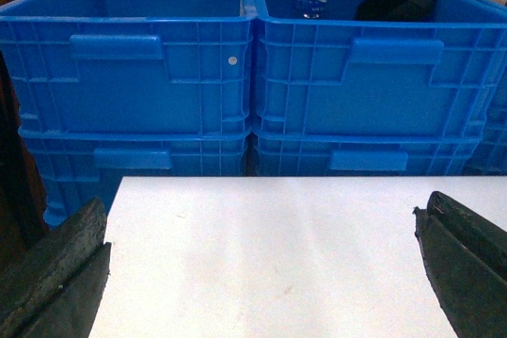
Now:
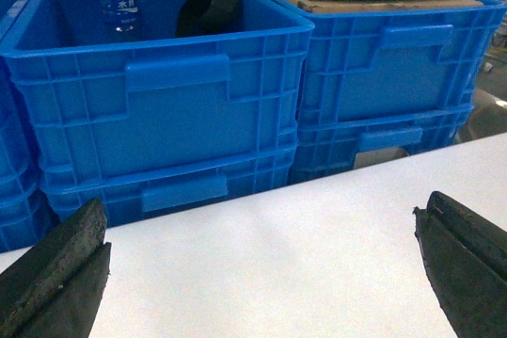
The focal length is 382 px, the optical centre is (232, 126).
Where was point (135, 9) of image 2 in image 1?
[325, 0]
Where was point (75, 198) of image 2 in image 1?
[279, 145]
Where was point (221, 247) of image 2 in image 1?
[401, 211]
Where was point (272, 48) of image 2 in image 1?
[483, 41]
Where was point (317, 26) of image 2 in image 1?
out of view
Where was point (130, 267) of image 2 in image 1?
[322, 209]
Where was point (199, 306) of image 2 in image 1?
[385, 251]
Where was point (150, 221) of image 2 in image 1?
[335, 179]
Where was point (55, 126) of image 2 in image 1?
[284, 82]
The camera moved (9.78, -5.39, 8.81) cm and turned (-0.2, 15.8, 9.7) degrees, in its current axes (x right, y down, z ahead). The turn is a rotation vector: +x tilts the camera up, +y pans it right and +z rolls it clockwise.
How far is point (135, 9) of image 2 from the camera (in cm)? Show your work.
Match in image 1: (325, 0)
Lens distortion: small
Without the rotation = (325, 0) rotated by (0.2, -15.8, -9.7) degrees = (196, -4)
Disparity in x = 196 − 135 = 61 px
Pixels from centre = 196 − 232 = -36 px
Depth = (focal length × move right − pixels from centre × move ahead) ÷ disparity = (382 × 9.78 − (-36) × 8.81) ÷ 61 = (3735.96 − (-317.16)) ÷ 61 = 4053.12 ÷ 61 = 66.4 cm
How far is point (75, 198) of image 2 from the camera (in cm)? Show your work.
Match in image 1: (279, 145)
Lens distortion: small
Without the rotation = (279, 145) rotated by (0.2, -15.8, -9.7) degrees = (176, 144)
Disparity in x = 176 − 75 = 101 px
Pixels from centre = 176 − 232 = -56 px
Depth = (focal length × move right − pixels from centre × move ahead) ÷ disparity = (382 × 9.78 − (-56) × 8.81) ÷ 101 = (3735.96 − (-493.36)) ÷ 101 = 4229.32 ÷ 101 = 41.9 cm
